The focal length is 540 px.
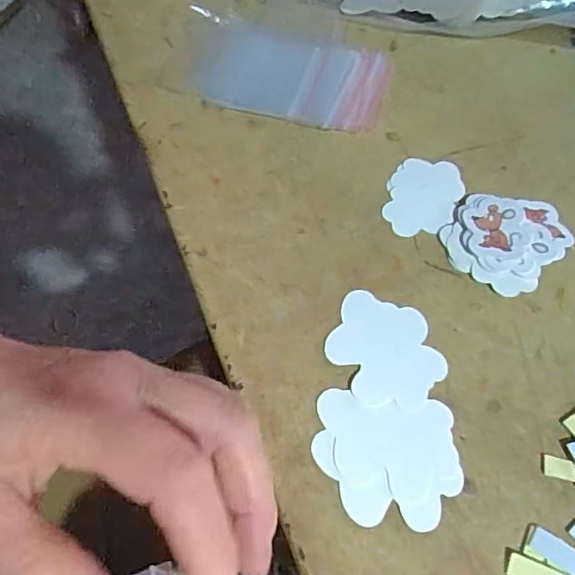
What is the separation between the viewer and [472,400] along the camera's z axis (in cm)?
25.6

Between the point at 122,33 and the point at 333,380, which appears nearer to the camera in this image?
the point at 333,380

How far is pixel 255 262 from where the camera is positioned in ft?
0.959

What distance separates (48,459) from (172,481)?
0.044m

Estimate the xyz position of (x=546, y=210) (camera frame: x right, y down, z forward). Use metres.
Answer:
(0.147, -0.044, 0.306)

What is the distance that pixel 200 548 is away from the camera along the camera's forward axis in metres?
0.155

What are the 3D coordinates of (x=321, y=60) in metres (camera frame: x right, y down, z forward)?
(0.023, -0.157, 0.372)

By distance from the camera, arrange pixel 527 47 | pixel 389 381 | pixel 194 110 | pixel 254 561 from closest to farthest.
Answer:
pixel 254 561 → pixel 389 381 → pixel 194 110 → pixel 527 47

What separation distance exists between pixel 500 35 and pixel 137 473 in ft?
1.247

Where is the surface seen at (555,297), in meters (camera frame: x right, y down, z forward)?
(0.141, 0.005, 0.283)

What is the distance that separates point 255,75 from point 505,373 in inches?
9.66

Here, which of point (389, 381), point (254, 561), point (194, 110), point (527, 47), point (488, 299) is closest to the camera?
point (254, 561)

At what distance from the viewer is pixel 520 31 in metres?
0.382

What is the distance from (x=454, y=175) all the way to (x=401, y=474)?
179mm

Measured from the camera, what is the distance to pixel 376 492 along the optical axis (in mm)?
233

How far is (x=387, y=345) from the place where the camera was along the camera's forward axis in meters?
0.267

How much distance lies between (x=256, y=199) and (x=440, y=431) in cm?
16.0

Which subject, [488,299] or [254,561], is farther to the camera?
[488,299]

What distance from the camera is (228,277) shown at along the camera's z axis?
0.286 m

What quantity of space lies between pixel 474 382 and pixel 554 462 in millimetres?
47

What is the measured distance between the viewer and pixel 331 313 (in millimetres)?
279

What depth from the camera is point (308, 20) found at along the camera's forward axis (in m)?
0.394

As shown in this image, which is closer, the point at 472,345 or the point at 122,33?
the point at 472,345
